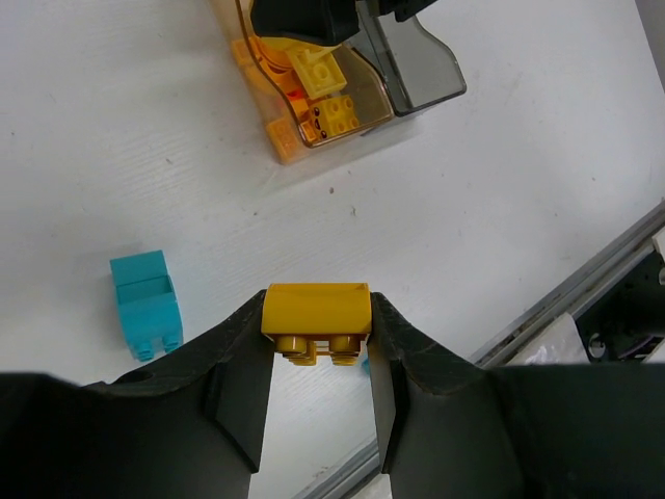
Q: Judging by depth only, is the surface at (391, 294) nearer to the viewer than the yellow lego brick at (316, 311)? Write 1 for yes and 0 for no.
A: 0
Q: Judging by depth only, is the surface at (450, 203) nearer to the viewer than the surface at (462, 379)? Write 1 for yes and 0 for no.
A: 0
Q: Judging by depth only, is the surface at (335, 261) nearer to the viewer than the surface at (136, 306)? Write 1 for yes and 0 for no.
A: 0
Q: Judging by depth only, is the surface at (628, 202) nearer to the viewer than the surface at (32, 133)? Write 1 for yes and 0 for no.
A: 0
